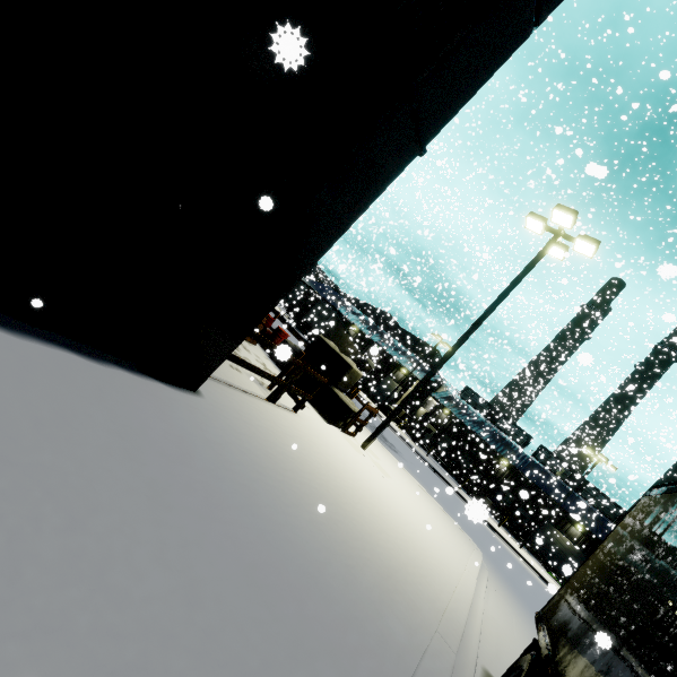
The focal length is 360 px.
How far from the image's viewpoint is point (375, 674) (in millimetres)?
3186

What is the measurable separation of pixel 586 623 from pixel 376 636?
2325mm

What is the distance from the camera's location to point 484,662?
5.94 m

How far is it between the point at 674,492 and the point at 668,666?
329 centimetres

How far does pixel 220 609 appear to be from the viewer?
2.53 metres

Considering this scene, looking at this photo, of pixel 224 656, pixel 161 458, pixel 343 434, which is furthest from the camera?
pixel 343 434

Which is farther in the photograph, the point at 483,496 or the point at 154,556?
the point at 483,496

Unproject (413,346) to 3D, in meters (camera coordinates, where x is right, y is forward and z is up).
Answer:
(10.13, 48.82, -1.15)

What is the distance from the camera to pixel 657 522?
4404 mm

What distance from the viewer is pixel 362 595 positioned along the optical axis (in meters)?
4.13

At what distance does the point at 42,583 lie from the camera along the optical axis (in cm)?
184

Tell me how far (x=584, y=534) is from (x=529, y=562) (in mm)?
21011

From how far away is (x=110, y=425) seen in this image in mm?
3232

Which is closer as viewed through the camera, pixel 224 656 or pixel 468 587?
pixel 224 656

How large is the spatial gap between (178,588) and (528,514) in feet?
163

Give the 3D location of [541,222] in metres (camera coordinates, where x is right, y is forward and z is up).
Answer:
(6.88, 12.14, 3.91)

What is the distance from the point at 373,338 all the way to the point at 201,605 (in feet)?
142

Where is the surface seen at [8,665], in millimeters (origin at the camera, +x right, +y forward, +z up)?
(-1368, 1512, -1357)

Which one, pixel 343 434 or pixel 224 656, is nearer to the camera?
pixel 224 656

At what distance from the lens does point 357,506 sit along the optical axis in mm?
6639

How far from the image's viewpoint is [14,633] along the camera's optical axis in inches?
63.5

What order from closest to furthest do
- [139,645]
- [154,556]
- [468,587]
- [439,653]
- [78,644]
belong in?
[78,644], [139,645], [154,556], [439,653], [468,587]

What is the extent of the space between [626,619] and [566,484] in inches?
1988
